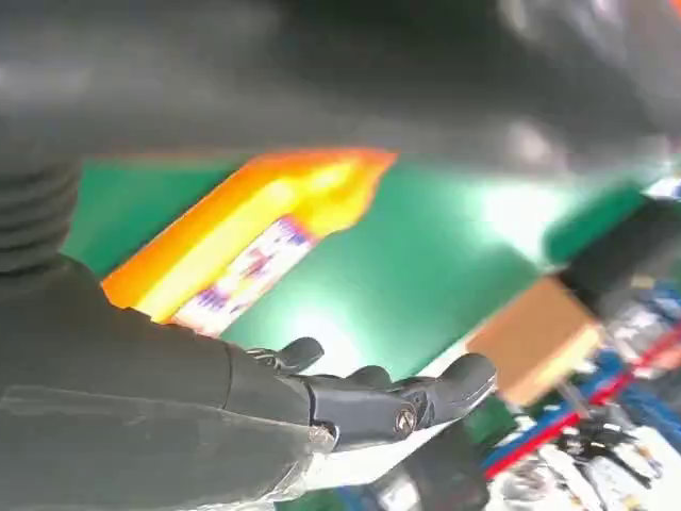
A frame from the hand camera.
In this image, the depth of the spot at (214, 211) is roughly 28.3 centimeters.
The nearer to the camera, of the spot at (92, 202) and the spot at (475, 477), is the spot at (92, 202).
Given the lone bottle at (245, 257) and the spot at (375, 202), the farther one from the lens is the spot at (375, 202).
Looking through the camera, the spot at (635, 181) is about 72.6 centimeters away.
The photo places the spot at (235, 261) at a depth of 29.8 centimeters.
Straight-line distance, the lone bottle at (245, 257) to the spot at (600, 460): 349.8 centimeters.
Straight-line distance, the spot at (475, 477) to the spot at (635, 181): 143.7 centimeters.
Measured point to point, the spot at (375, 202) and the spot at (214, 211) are 17.4 centimeters apart.
